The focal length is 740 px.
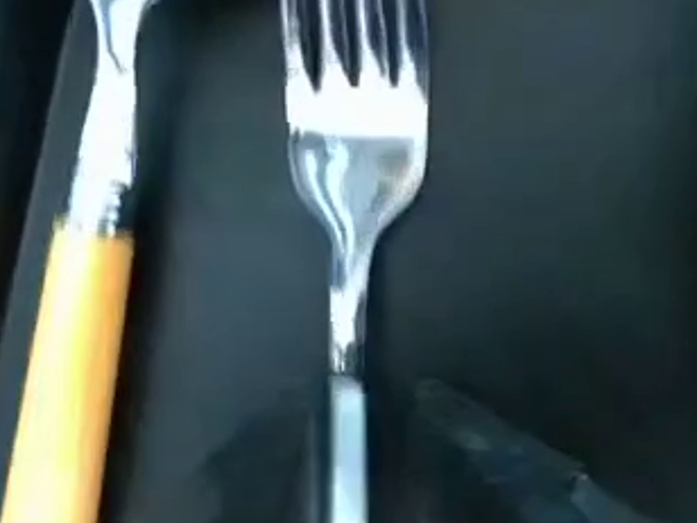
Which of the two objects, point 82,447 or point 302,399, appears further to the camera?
point 82,447

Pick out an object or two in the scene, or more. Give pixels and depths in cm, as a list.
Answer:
- spoon (98, 166): 11.9 cm
- fork (349, 121): 11.4 cm

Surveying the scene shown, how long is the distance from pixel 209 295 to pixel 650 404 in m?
0.073

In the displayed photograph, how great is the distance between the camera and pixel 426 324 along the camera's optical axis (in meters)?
0.118

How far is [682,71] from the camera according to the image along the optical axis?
111 mm

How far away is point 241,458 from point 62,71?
3.55 inches

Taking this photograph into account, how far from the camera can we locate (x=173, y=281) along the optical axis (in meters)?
0.129

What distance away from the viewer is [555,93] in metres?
0.116

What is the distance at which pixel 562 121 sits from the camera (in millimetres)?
115

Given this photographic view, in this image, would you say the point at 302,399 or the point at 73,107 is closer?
the point at 302,399

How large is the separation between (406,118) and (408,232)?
0.018 m

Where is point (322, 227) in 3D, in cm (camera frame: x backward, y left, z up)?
(-12.2, 0.5, 0.6)

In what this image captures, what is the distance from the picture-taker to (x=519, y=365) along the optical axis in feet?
0.378

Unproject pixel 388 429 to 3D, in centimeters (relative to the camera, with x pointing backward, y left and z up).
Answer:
(-11.6, -0.6, -2.7)

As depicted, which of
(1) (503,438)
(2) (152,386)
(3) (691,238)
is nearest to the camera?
(1) (503,438)

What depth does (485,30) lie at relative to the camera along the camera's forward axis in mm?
118

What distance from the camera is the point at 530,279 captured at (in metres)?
0.115

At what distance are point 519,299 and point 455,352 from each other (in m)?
0.013
